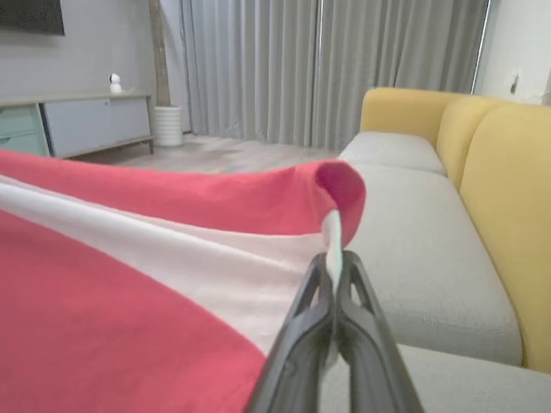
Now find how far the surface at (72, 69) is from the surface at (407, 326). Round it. 3.1 m.
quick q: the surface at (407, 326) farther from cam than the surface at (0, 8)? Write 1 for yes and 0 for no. 0
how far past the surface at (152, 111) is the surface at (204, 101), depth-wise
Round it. 1.0 m.
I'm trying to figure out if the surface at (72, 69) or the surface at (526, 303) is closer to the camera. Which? The surface at (526, 303).
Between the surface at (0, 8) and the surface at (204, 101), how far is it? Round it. 2.1 m.
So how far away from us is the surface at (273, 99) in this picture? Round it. 3.9 m.
